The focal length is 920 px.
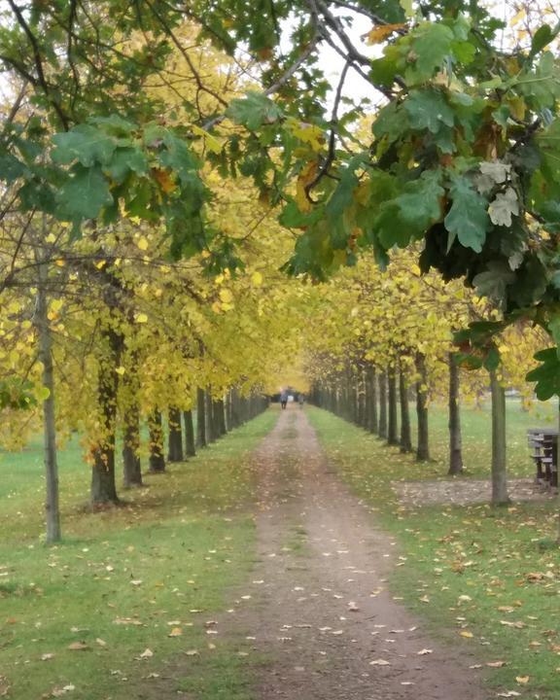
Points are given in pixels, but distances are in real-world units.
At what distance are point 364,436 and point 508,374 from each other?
25.3 meters

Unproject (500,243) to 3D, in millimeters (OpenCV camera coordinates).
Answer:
(639, -309, 2674)

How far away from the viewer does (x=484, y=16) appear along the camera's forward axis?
591 centimetres

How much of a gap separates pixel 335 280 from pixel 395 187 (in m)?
15.0

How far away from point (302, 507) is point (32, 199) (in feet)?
41.3

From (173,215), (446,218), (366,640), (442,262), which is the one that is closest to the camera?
(446,218)

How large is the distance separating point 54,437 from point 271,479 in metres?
9.95

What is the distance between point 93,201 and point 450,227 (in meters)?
1.00

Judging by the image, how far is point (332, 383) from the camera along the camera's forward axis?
6588 centimetres

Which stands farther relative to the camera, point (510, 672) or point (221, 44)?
point (221, 44)

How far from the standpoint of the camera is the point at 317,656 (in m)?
7.06

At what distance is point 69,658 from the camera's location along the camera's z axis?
23.7 ft

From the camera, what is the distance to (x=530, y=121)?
9.91 ft

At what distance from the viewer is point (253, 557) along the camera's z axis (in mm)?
11852

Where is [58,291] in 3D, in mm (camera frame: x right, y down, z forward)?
(-2231, -593, 9289)

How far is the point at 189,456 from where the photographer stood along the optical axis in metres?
32.5

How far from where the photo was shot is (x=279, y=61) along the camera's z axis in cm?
718

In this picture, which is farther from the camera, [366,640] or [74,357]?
[74,357]

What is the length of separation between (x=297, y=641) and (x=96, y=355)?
324 inches

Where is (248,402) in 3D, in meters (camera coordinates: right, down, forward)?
(-2.35, 3.94, 68.50)

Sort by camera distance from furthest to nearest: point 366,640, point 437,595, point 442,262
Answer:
point 437,595 > point 366,640 > point 442,262

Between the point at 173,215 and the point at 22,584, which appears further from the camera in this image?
the point at 22,584

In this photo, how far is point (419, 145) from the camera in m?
2.88
